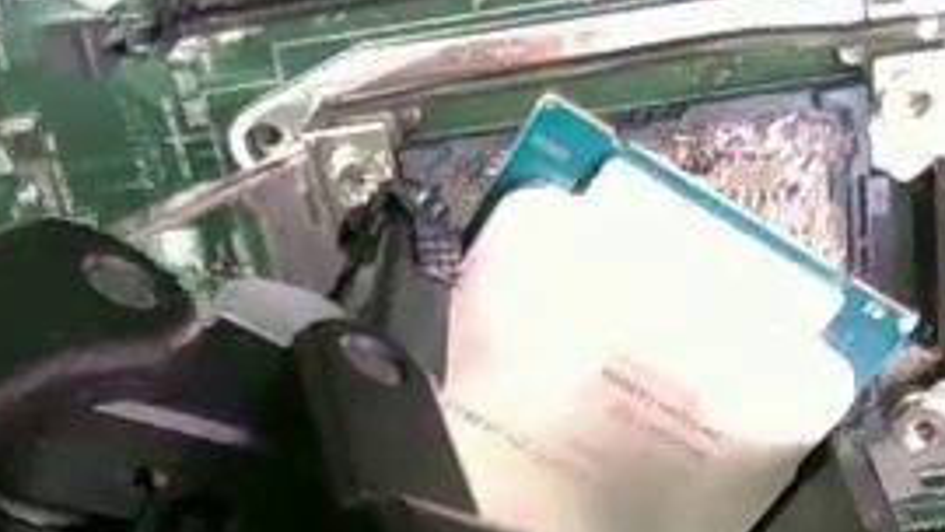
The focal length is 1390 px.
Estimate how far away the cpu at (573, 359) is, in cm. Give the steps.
Actual size ≈ 4.4 cm
Opposite edges: (452, 282), (780, 490)
Size in the image = √((780 - 452)² + (490 - 282)²) = 388 px
Distance = focal length × actual size / size in the image = 1390 × 4.4 / 388 = 15.8 cm
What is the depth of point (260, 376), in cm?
11.6
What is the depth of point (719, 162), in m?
0.18
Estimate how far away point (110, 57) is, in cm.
17.6
